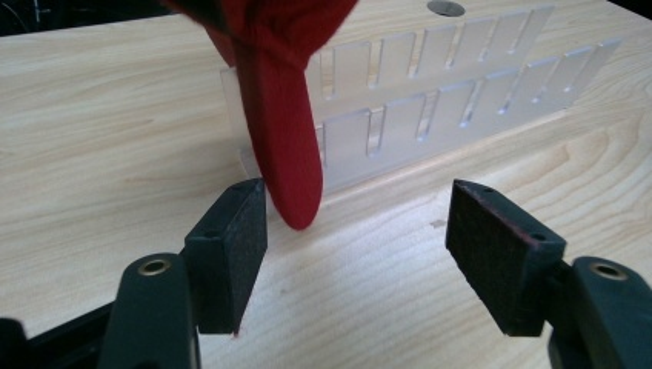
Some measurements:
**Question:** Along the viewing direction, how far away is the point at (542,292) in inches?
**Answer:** 2.9in

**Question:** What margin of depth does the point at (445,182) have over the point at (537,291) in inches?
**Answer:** 8.4in

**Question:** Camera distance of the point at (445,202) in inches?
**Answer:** 10.8in

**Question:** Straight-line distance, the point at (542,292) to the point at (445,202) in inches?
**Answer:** 8.2in

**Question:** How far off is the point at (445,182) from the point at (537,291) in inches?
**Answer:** 8.7in

